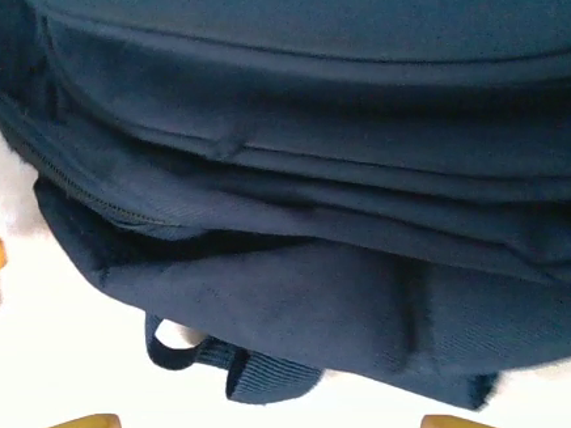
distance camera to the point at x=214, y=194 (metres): 0.138
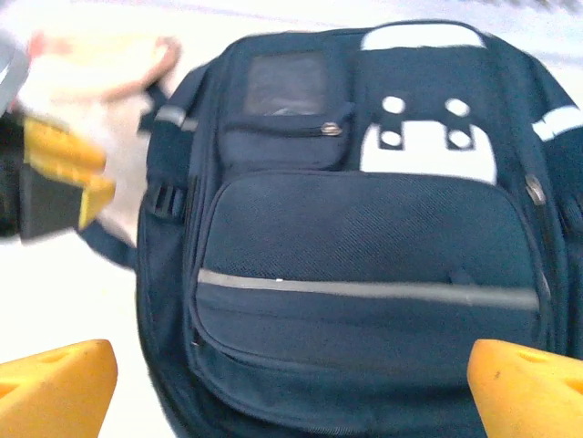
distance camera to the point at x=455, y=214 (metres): 0.259
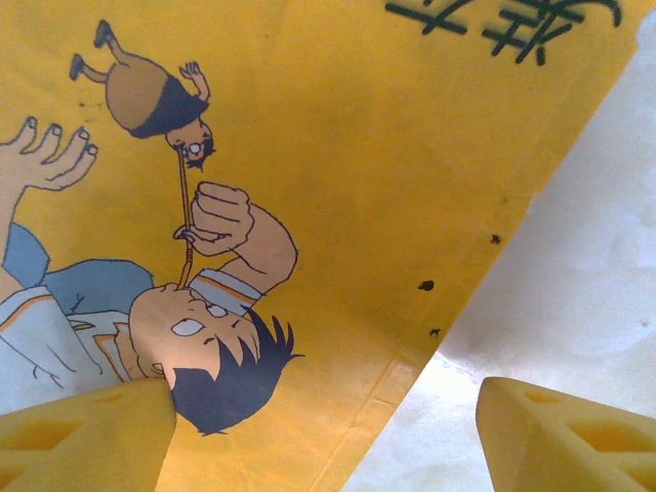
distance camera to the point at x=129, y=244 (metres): 0.079
